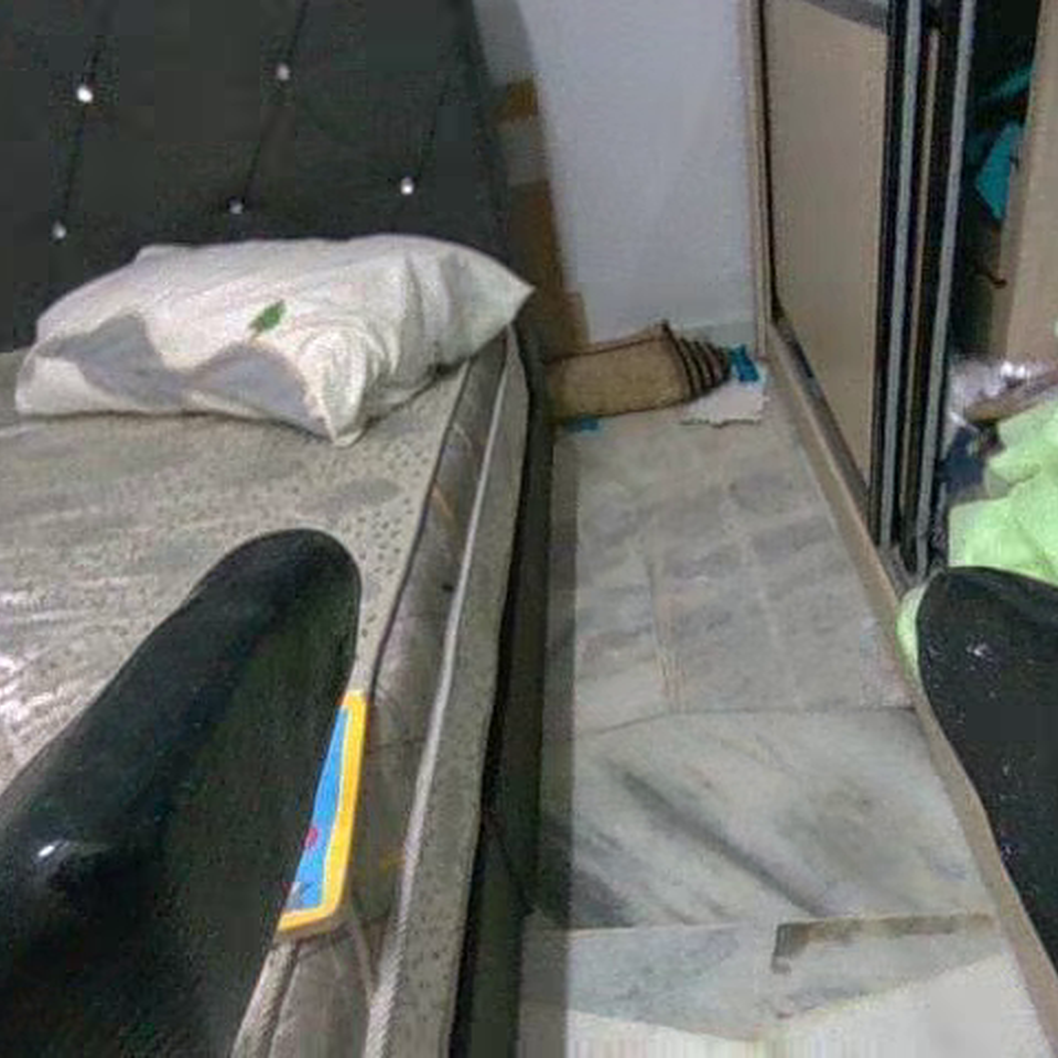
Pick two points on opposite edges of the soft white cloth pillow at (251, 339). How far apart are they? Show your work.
Actual size ≈ 61.7 cm
Edge pixels: (38, 339), (488, 339)
Size in the image = 488 - 38 = 450 px
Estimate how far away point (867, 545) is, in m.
1.262
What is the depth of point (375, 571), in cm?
79.7
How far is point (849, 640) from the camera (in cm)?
120.8
